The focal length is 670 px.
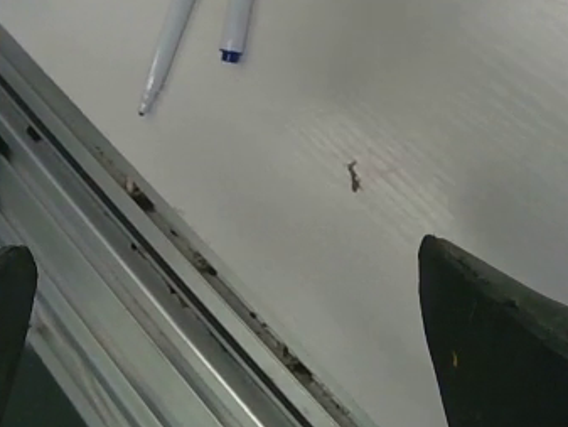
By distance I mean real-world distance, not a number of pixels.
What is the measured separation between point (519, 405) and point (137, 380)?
0.266 metres

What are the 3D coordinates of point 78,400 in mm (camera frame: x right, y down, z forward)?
(-111, 100, 359)

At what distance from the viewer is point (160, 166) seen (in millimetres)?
317

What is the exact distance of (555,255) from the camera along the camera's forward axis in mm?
220

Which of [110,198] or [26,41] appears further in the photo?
[26,41]

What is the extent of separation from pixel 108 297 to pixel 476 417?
0.258 m

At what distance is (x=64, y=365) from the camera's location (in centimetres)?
36.4

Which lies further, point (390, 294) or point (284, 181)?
point (284, 181)

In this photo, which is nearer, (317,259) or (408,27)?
(408,27)

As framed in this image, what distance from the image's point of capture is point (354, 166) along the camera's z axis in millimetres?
259

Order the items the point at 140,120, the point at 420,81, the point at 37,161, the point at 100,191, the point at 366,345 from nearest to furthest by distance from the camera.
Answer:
the point at 420,81
the point at 366,345
the point at 140,120
the point at 100,191
the point at 37,161

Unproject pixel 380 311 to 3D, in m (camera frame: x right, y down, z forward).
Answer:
(0.036, 0.037, 0.257)

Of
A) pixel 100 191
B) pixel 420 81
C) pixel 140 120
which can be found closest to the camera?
pixel 420 81

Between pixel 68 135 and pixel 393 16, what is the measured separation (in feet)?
0.640

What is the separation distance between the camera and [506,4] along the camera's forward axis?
22.2cm

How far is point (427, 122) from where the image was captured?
241mm

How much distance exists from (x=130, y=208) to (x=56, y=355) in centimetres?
10.1

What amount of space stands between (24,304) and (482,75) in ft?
0.543

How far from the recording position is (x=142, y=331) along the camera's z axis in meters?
0.330

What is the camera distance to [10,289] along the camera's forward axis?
0.131m

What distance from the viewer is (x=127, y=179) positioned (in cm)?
33.1

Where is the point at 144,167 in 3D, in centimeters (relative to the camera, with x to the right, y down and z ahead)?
(-6.9, -2.2, 32.3)

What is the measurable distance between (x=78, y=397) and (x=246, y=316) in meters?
0.126
